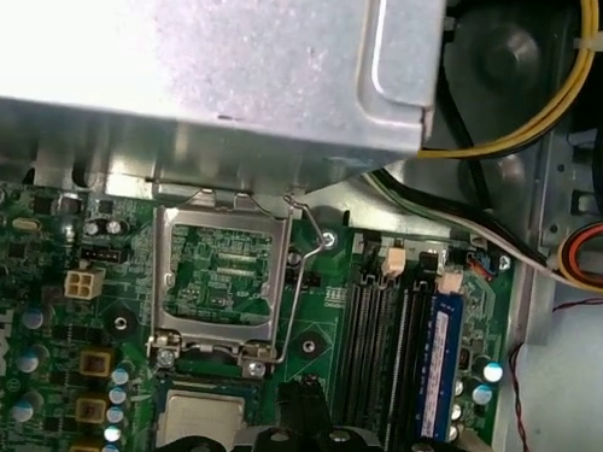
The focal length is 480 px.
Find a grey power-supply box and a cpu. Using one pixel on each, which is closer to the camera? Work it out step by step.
Grey power-supply box: at (189, 27), depth: about 4.9 cm
Cpu: at (202, 420), depth: about 18.5 cm
Depths: 4.9 < 18.5
Closer: grey power-supply box
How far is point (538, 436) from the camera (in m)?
0.209
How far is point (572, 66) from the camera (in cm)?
20.2
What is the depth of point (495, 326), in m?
0.196
